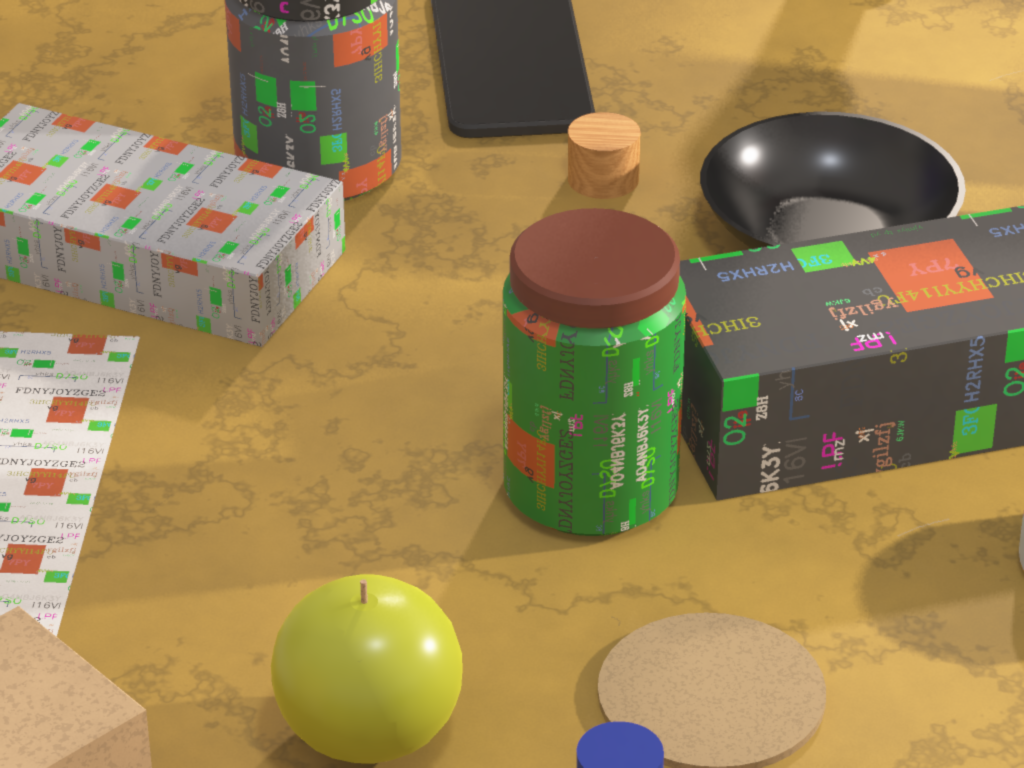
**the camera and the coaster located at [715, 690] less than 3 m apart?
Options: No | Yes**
Yes

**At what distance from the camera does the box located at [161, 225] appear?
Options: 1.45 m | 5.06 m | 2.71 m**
1.45 m

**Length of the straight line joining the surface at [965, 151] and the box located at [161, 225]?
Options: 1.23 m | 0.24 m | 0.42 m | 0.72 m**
0.42 m

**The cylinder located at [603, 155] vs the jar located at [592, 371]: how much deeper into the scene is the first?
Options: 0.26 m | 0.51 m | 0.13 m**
0.26 m

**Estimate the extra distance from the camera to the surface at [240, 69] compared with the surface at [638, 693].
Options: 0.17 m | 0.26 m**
0.26 m

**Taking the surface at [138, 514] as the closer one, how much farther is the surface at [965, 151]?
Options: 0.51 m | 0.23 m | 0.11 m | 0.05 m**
0.23 m

